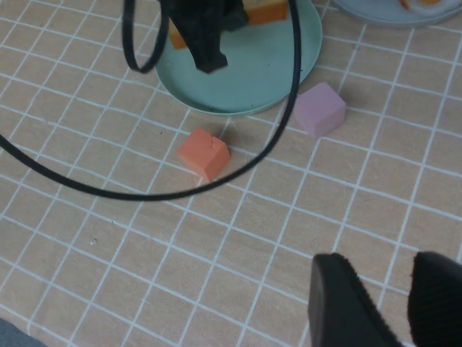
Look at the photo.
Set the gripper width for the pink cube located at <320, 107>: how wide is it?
0.045 m
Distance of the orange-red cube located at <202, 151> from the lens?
0.428 m
